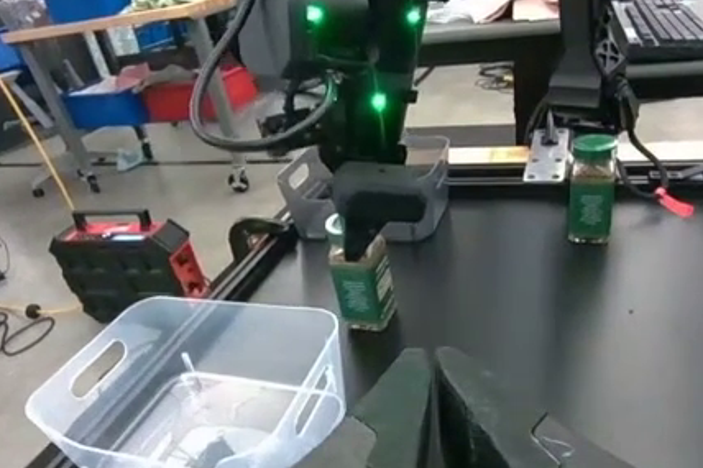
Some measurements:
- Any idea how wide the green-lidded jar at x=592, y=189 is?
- around 43mm
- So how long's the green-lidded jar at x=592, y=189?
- around 110mm
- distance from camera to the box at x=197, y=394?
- around 464mm
